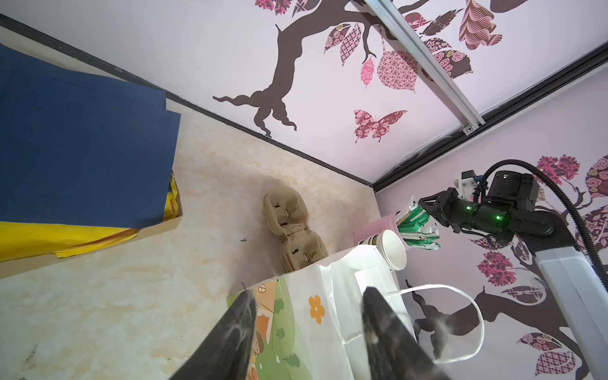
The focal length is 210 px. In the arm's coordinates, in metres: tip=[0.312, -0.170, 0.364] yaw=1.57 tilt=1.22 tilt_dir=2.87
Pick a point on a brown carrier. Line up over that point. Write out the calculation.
Brown carrier: pixel (293, 226)
Going straight down, the gripper lands at: (163, 345)
Offset right in the image ≈ 0.178 m
Offset up in the image ≈ 0.205 m
Image right, in the arm's axes = (cos(yaw), sin(yaw)) = (cos(1.57), sin(1.57)) = (0.001, 1.000)
Image up, in the arm's axes = (-sin(yaw), cos(yaw)) = (-1.000, 0.001)
Move = offset right × image right + offset up × image up = 0.178 × (0.001, 1.000) + 0.205 × (-1.000, 0.001) = (-0.205, 0.178) m
New position = tip + move = (0.312, -0.170) + (-0.205, 0.178) = (0.107, 0.008) m
Distance to move = √((-0.205)² + 0.178²) = 0.271 m
Already lined up (within 0.02 m)? 0.271 ≥ 0.02, so no
